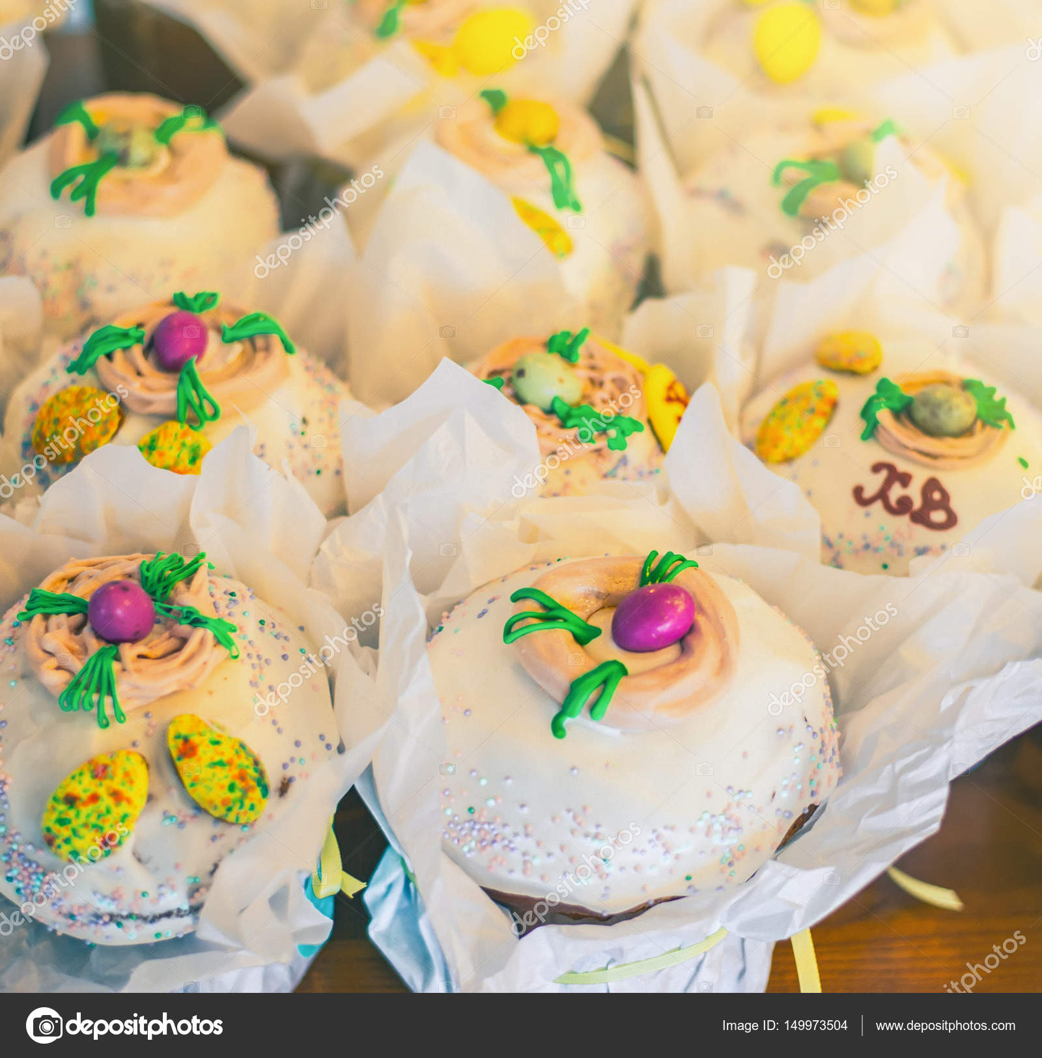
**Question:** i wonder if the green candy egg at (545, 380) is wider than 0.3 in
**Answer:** yes

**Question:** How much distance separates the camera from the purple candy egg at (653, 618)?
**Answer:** Roughly 19.0 in.

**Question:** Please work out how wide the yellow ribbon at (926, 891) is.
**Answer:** I'd put it at 0.2 in.

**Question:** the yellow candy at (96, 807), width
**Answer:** Best guess: 1.0 in.

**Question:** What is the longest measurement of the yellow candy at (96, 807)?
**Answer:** close to 1.5 in

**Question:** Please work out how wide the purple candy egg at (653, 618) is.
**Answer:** I'd say 0.7 in.

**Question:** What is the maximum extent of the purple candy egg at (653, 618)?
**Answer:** It's 1.1 in long.

